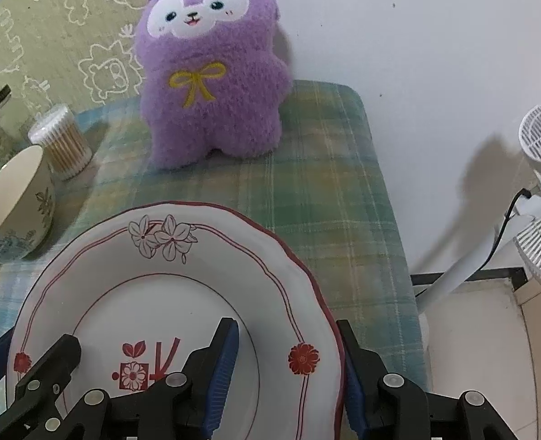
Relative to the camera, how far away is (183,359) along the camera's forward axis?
0.115 m

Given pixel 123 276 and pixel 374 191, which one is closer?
pixel 123 276

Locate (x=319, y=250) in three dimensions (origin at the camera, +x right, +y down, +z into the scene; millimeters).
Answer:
(31, 19, 176)

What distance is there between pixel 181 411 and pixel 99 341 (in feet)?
0.297

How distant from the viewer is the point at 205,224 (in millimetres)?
132

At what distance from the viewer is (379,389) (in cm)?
6.6

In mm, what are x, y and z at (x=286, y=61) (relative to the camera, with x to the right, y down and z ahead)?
(17, -193, 301)

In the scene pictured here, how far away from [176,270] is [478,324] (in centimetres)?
104.5

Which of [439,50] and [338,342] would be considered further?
[439,50]

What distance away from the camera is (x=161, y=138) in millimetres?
214

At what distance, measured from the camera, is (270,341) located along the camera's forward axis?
0.104m

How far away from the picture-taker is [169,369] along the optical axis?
112 millimetres

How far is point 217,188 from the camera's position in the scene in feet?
0.711

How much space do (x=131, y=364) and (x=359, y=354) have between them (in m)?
0.108

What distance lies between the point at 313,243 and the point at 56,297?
0.163 m

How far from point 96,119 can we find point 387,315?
1.337 ft

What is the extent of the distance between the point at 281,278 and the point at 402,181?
1.412ft

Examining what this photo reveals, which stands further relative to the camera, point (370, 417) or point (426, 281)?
point (426, 281)

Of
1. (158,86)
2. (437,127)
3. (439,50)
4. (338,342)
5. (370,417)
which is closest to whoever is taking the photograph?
(370,417)

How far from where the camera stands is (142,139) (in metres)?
0.276

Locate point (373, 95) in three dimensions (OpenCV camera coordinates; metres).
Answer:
(0.134, -0.171, 0.332)

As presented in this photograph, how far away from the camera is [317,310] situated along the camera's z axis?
9.7 cm

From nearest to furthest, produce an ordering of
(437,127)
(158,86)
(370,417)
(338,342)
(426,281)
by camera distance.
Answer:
(370,417)
(338,342)
(158,86)
(437,127)
(426,281)
